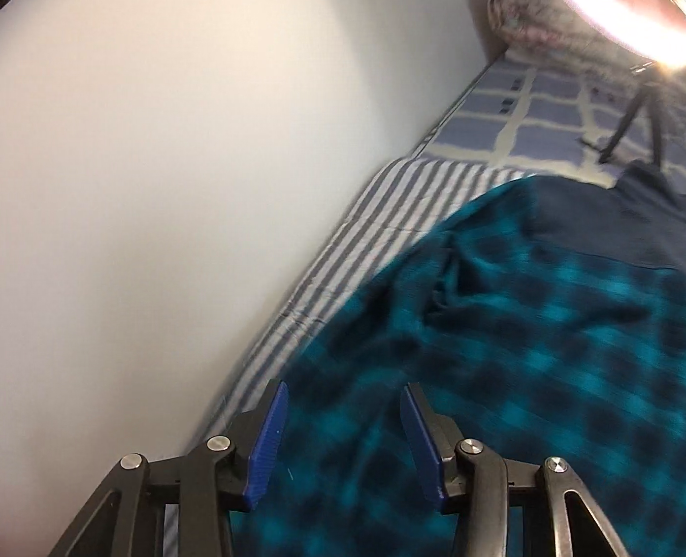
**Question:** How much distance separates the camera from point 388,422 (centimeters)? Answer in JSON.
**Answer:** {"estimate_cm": 20.7}

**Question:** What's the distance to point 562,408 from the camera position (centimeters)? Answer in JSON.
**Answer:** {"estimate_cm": 16.1}

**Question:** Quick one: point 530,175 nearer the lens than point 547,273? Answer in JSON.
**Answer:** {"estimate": false}

